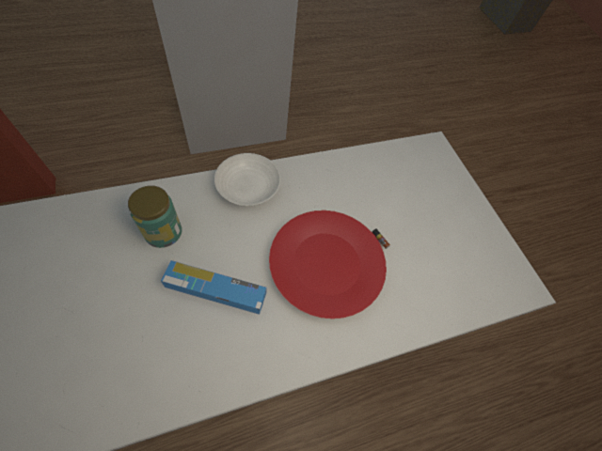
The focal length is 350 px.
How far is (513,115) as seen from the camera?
2.400 metres

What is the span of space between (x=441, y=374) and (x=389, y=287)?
97.9cm

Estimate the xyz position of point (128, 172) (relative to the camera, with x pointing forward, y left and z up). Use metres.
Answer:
(1.843, 0.906, 0.279)

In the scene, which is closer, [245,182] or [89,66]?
[245,182]

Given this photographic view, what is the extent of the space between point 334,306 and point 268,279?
0.146m

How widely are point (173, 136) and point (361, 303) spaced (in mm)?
1682

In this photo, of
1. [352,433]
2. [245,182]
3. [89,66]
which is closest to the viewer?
[245,182]

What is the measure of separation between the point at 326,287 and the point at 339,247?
98 millimetres

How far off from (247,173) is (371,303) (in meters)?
0.422

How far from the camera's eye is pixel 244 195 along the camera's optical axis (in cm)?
82.3

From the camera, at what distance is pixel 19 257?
698mm

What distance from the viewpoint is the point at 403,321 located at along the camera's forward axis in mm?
712

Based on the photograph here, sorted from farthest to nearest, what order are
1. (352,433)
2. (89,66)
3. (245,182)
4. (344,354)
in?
1. (89,66)
2. (352,433)
3. (245,182)
4. (344,354)

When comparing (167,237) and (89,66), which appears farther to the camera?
(89,66)

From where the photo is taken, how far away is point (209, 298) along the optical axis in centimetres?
68.2

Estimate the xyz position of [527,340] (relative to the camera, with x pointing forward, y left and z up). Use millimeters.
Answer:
(1599, -1030, -525)

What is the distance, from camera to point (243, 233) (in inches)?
30.58

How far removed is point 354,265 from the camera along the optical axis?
760mm

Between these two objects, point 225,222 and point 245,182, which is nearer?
point 225,222

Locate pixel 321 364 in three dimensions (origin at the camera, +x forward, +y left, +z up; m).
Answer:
(0.655, -0.038, -0.259)

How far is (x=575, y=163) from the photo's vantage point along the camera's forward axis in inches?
87.51

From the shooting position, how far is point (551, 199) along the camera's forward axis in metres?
2.046

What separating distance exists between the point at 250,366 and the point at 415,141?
0.724 m
